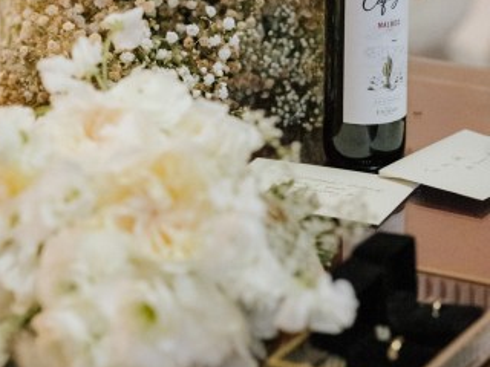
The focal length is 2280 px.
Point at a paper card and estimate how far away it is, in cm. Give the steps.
Location: (339, 188)
Edges: (254, 167), (400, 204)
Size in pixels = √((400 - 254)² + (204 - 167)²) = 151 px
Actual size ≈ 12.0 cm
Distance from the camera = focal length × actual size / size in pixels = 2280 × 12.0 / 151 = 181.2 cm
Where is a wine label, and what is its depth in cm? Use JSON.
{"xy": [375, 43], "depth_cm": 186.2}
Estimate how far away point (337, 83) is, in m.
1.884
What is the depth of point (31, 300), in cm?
151.1
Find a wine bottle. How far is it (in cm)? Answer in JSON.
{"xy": [366, 9], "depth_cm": 185.4}
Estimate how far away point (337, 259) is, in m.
1.689
